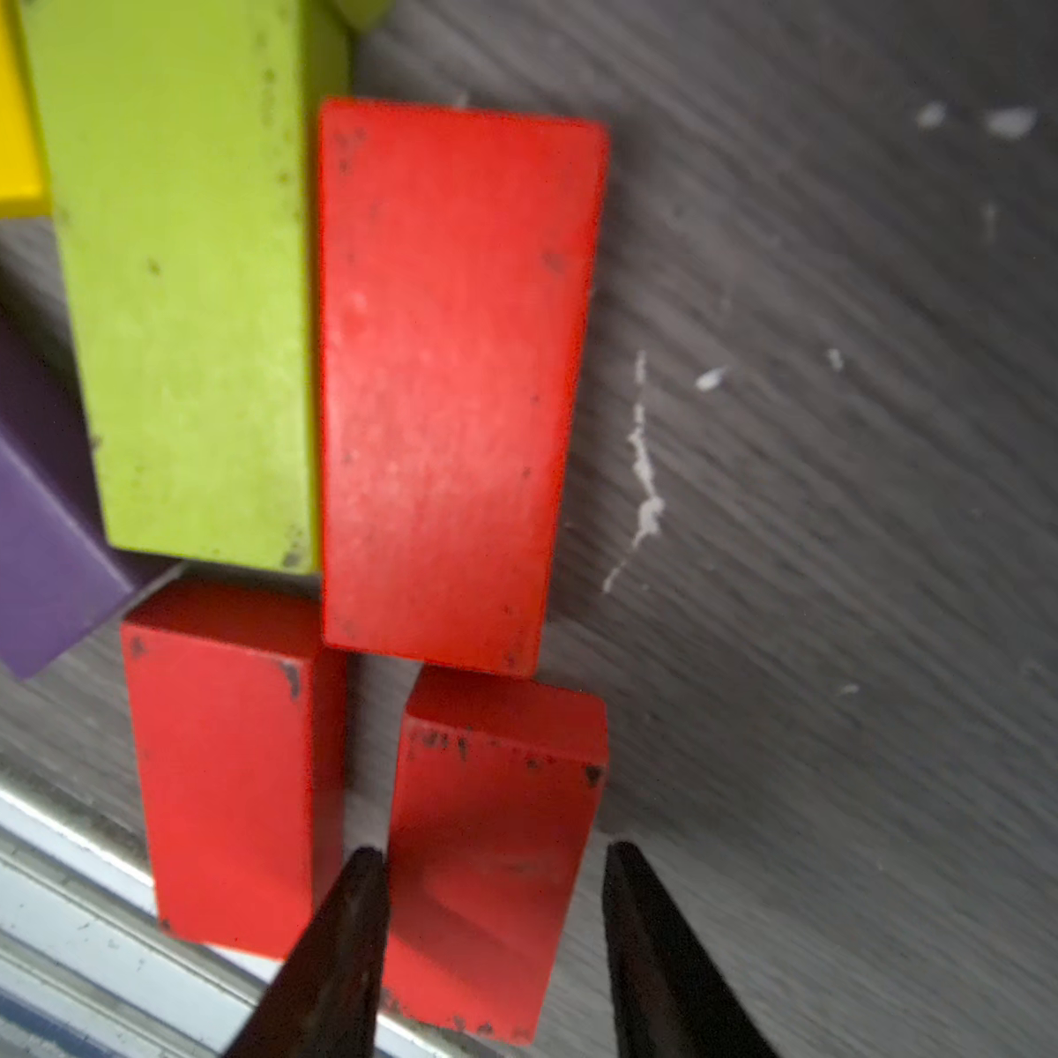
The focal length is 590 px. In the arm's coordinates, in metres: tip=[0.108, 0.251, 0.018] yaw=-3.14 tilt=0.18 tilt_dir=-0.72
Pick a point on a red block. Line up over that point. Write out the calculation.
Red block: at (495, 770)
Where the gripper would land: (513, 871)
Gap right in the picture: about -0.002 m
Gap up in the picture: about 0.023 m
Picture right, in the arm's axes = (cos(yaw), sin(yaw)) = (cos(-3.14), sin(-3.14)) = (-1.000, -0.002)
Picture up, in the arm's axes = (-sin(yaw), cos(yaw)) = (0.002, -1.000)
Move = gap right * picture right + gap up * picture up = -0.002 * (-1.000, -0.002) + 0.023 * (0.002, -1.000) = (0.002, -0.023) m
Target = tip + move = (0.108, 0.251) + (0.002, -0.023) = (0.110, 0.228) m
Distance to move = sqrt(0.002^2 + (-0.023)^2) = 0.023 m
Lined up already (within 0.02 m)? 0.023 >= 0.02, so no
